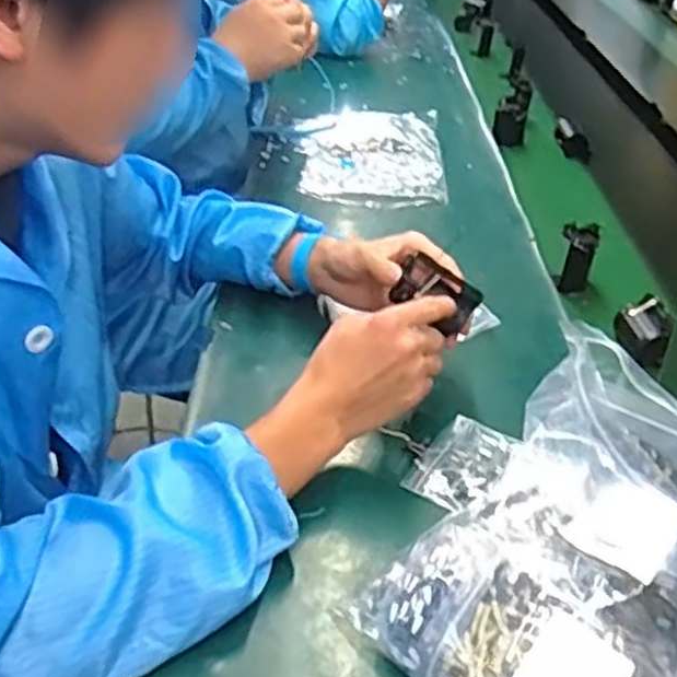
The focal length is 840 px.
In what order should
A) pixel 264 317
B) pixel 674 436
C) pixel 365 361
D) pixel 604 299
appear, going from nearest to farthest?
1. pixel 674 436
2. pixel 365 361
3. pixel 264 317
4. pixel 604 299

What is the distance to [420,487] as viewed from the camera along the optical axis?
62.6cm

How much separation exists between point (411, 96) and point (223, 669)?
112.7 centimetres

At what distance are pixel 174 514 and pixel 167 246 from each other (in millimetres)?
402

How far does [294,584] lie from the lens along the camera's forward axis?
0.56 metres

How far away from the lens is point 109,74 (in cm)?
52.4

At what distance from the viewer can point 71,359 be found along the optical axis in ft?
2.40

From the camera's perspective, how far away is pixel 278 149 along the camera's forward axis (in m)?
1.18

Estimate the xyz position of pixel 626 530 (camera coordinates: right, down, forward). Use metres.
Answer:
(0.166, 0.111, 0.475)

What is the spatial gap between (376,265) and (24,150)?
0.963ft

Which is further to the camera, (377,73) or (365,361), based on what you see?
(377,73)

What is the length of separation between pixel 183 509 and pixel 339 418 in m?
0.14

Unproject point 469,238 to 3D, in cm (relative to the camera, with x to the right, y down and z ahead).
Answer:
(15.5, -11.7, 96.6)

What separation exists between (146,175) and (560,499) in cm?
55.3

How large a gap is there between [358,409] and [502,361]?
0.806ft

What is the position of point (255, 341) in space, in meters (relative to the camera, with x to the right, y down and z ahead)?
(-0.074, 0.002, 0.774)

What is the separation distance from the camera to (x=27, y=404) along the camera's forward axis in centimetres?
64.1

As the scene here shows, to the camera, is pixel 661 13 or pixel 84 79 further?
pixel 661 13

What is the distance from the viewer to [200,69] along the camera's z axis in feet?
3.18

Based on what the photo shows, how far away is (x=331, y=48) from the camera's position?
154.2 centimetres

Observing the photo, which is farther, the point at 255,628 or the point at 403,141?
the point at 403,141

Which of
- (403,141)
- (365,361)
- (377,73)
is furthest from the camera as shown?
(377,73)

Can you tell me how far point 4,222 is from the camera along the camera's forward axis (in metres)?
0.66
